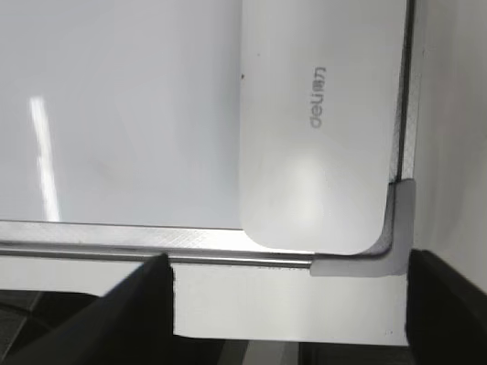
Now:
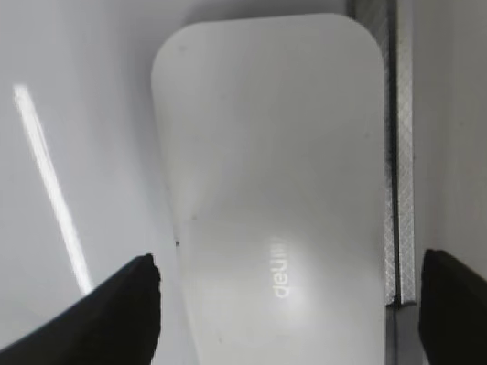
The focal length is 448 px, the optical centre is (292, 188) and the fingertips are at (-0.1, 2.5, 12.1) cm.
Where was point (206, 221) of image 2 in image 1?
[267, 57]
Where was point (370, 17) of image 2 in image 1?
out of view
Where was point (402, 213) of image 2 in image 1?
[410, 101]
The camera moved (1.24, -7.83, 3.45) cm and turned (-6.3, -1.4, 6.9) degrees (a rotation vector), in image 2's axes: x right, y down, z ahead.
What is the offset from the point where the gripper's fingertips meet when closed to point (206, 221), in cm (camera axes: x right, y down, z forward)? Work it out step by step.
Match in image 1: (267, 57)
Lens distortion: small
Without the rotation = (267, 57) rotated by (6.3, 1.4, -6.9) degrees = (258, 5)
Disparity in y = 5 - 221 = -216 px
Pixels from centre = 5 - 188 = -183 px
Depth = (focal length * move down - pixels from centre * move ahead) / disparity = (448 * (-7.83) - (-183) * 3.45) / (-216) = (-3507.84 - (-631.35)) / (-216) = -2876.49 / (-216) = 13.3 cm
Right of the camera = (x - centre x) * depth / focal length = (206 - 292) * 13.3 / 448 = -2.6 cm
Down from the camera = (y - centre y) * depth / focal length = (221 - 188) * 13.3 / 448 = 1.0 cm
Offset = (right, down, depth) - fingertips = (-2.6, 1.0, 13.3) - (-0.1, 2.5, 12.1) = (-2.5, -1.5, 1.2) cm
If I closed now, would that point be between the fingertips? no
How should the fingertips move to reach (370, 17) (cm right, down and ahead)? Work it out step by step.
Match in image 1: out of view, so can't triangulate
Depth ≈ 14.2 cm
Right of the camera = (x - centre x) * depth / focal length = (370 - 292) * 14.2 / 448 = 2.5 cm
Down from the camera = (y - centre y) * depth / focal length = (17 - 188) * 14.2 / 448 = -5.4 cm
Offset = (right, down, depth) - fingertips = (2.5, -5.4, 14.2) - (-0.1, 2.5, 12.1) = (2.6, -7.9, 2.1) cm
If I closed now, would that point be between the fingertips? no
